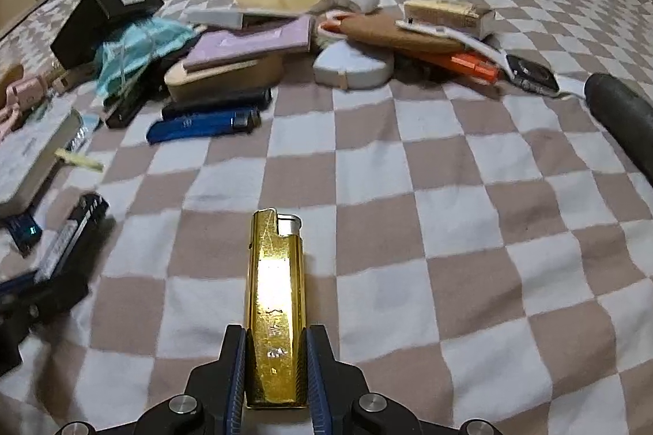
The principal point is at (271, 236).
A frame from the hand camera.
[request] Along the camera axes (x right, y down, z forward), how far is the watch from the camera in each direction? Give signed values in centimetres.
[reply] (18.7, -12.8, 19.0)
